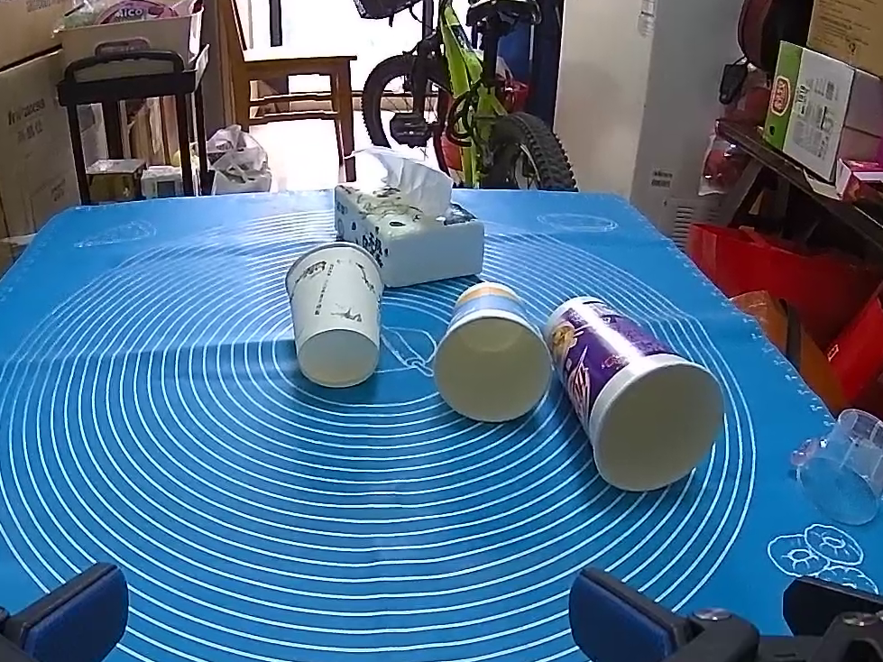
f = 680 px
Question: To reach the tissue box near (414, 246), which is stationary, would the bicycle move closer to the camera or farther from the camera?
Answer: Closer

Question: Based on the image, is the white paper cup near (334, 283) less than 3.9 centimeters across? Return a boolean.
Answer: False

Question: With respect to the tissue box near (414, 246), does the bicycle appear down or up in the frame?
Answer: Up

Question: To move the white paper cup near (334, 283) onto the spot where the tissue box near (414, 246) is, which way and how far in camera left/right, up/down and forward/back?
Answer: Right by 6.1 centimeters, then up by 5.0 centimeters, then forward by 10.3 centimeters

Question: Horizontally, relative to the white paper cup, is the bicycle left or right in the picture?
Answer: Right

